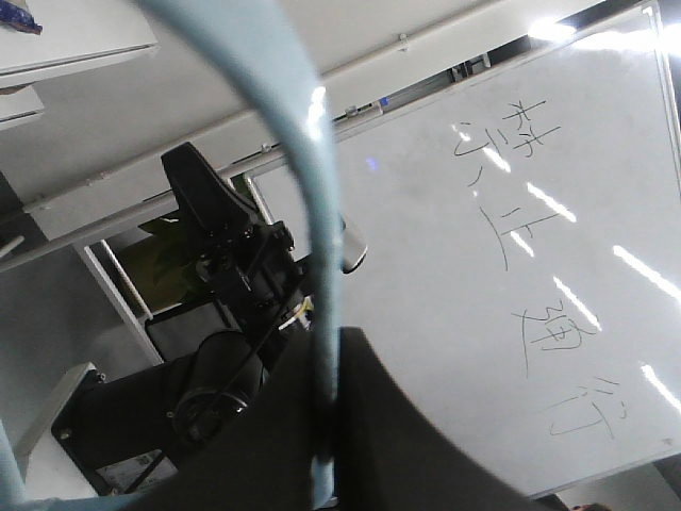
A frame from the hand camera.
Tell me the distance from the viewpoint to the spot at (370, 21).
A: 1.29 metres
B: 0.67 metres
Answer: A
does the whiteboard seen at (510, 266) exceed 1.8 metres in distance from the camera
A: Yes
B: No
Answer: B
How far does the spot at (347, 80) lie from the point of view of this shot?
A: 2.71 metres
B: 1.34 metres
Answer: B
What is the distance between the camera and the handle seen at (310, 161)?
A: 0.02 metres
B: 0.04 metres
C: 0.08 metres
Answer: C
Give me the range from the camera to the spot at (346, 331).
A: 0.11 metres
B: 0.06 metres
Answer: A
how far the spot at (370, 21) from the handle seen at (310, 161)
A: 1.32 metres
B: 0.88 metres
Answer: A
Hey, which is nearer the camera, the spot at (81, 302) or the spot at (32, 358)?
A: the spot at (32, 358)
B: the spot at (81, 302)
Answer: A
